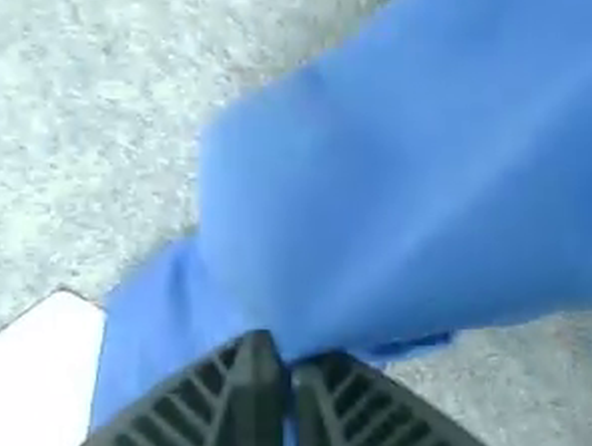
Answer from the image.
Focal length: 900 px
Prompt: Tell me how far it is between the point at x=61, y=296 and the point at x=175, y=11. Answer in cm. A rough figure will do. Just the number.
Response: 11

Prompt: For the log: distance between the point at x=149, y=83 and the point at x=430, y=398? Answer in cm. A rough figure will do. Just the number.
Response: 14

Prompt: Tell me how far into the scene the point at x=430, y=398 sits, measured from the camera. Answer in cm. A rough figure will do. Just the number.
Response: 28

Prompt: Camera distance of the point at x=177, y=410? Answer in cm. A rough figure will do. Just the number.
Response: 11

